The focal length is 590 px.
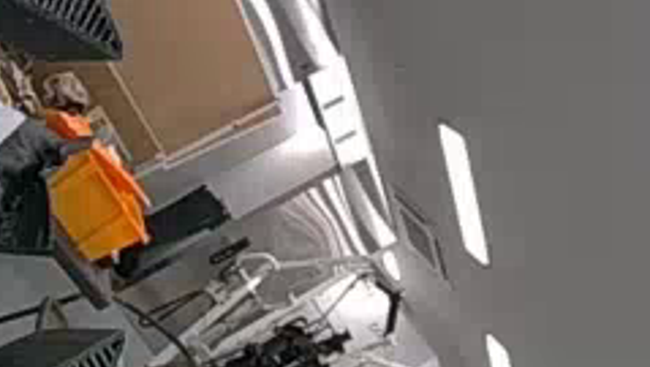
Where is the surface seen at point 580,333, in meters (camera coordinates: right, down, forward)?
(1.634, 0.959, 3.752)

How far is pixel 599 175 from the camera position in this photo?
2.833 m

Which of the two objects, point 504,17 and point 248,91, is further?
point 248,91

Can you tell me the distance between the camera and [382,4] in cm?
421.1

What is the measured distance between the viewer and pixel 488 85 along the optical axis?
341.4cm

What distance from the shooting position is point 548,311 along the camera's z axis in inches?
159.12

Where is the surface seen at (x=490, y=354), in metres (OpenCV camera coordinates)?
(1.546, 1.602, 5.487)

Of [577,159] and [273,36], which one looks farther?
[273,36]

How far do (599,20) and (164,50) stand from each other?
2.286 meters

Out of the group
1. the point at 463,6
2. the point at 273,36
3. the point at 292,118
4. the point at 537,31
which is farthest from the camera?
the point at 292,118

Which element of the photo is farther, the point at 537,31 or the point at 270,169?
the point at 270,169

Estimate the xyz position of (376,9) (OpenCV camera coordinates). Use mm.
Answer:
(373, -1269, 4312)

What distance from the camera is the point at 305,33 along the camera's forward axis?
4988mm

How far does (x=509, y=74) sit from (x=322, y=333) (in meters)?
1.760

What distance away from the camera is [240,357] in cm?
302.7

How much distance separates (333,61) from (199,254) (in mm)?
2037

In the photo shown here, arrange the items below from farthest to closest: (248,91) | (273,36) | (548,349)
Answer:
(273,36), (548,349), (248,91)

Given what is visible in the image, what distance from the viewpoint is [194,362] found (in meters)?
2.189

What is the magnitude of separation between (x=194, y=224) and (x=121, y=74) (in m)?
1.886

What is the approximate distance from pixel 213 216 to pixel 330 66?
1.649m

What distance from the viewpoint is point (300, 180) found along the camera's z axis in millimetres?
5445

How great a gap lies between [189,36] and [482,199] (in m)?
2.277

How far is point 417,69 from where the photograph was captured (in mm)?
4176
